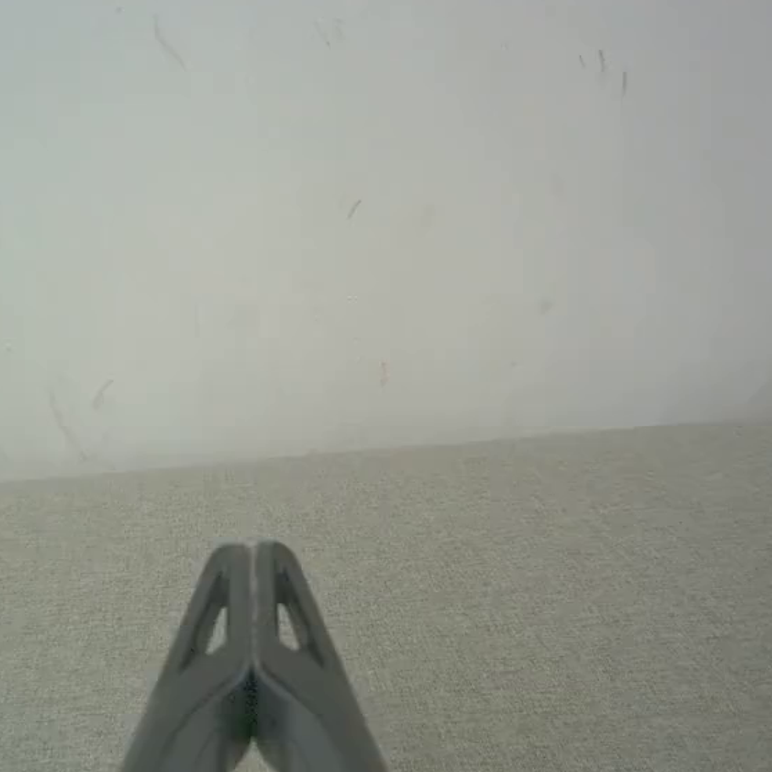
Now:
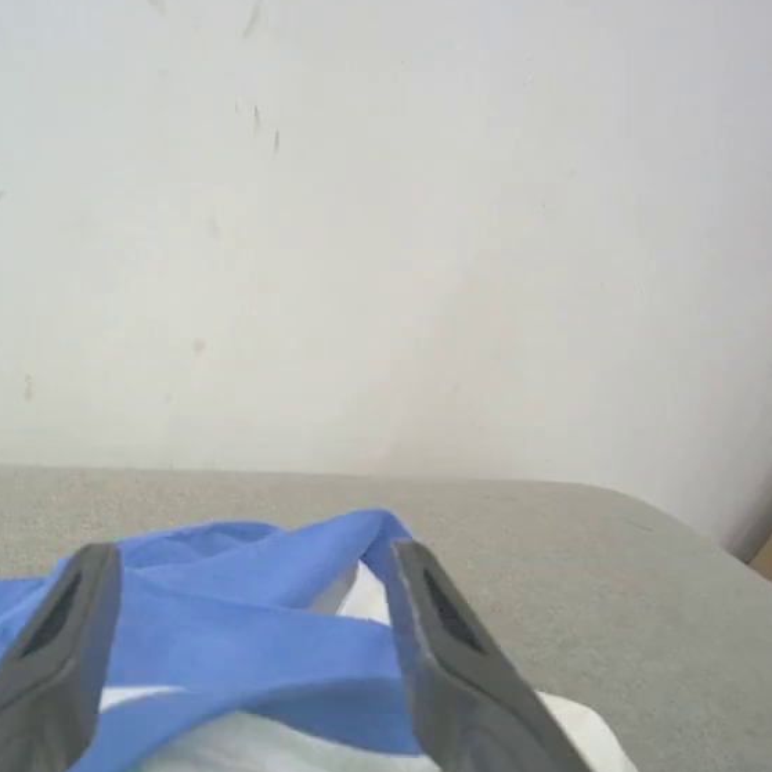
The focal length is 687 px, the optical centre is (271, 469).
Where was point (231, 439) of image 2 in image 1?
[579, 397]
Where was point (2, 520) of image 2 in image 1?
[412, 502]
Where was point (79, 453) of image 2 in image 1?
[430, 428]
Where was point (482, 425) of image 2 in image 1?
out of view
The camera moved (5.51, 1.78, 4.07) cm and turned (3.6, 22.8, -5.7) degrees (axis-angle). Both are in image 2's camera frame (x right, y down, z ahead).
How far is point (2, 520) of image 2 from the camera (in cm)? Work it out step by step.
Match in image 1: (412, 502)
Lens distortion: small
Corrected for the turn = (412, 502) rotated by (-3.6, -22.8, 5.7) degrees = (129, 546)
Disparity in x = 129 − 2 = 127 px
Pixels from centre = 129 − 271 = -142 px
Depth = (focal length × move right − pixels from centre × move ahead) / disparity = (687 × 5.51 − (-142) × 4.07) / 127 = (3785.37 − (-577.94)) / 127 = 4363.31 / 127 = 34.4 cm
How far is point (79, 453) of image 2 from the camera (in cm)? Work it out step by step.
Match in image 1: (430, 428)
Lens distortion: small
Corrected for the turn = (430, 428) rotated by (-3.6, -22.8, 5.7) degrees = (154, 474)
Disparity in x = 154 − 79 = 75 px
Pixels from centre = 154 − 271 = -117 px
Depth = (focal length × move right − pixels from centre × move ahead) / disparity = (687 × 5.51 − (-117) × 4.07) / 75 = (3785.37 − (-476.19)) / 75 = 4261.56 / 75 = 56.8 cm
